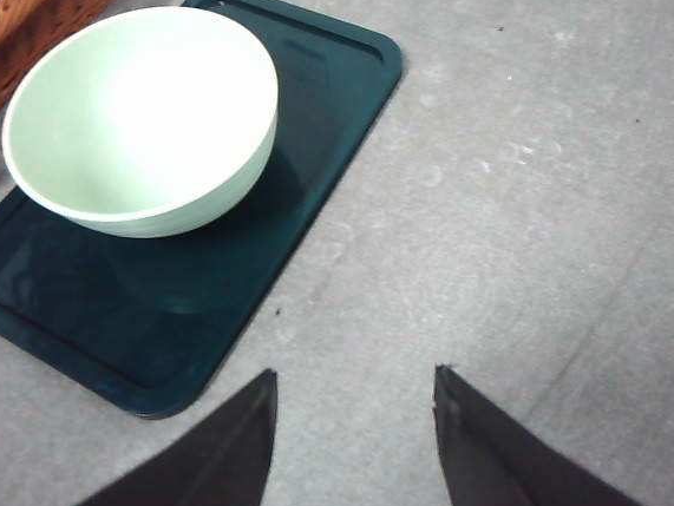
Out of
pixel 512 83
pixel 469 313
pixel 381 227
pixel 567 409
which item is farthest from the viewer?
pixel 512 83

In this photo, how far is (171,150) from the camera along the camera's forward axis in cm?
31.8

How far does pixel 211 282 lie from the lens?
28.4cm

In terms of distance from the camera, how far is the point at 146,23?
29.3 cm

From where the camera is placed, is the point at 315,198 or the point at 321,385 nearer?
the point at 321,385

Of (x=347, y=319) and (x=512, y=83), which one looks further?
(x=512, y=83)

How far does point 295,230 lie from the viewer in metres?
0.291

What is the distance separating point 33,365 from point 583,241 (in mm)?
291

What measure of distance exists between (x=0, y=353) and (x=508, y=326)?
0.845 ft

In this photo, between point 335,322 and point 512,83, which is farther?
point 512,83

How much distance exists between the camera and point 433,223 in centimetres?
29.4

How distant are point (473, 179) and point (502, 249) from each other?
0.152 ft

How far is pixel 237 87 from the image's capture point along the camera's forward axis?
298 mm

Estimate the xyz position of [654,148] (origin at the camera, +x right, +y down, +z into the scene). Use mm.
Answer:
(184, -61, 305)

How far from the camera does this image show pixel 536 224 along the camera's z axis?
0.289 meters

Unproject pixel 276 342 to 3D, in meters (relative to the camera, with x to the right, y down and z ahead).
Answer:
(-0.030, 0.045, 0.270)

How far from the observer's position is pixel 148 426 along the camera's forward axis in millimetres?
256

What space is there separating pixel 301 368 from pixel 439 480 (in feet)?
0.268

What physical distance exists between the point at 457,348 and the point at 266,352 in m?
0.095

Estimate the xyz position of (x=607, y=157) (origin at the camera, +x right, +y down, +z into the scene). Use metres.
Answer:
(0.156, -0.055, 0.305)

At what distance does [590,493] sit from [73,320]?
269mm

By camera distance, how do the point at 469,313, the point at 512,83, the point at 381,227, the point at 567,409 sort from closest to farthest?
the point at 567,409, the point at 469,313, the point at 381,227, the point at 512,83

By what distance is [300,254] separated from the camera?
292 mm
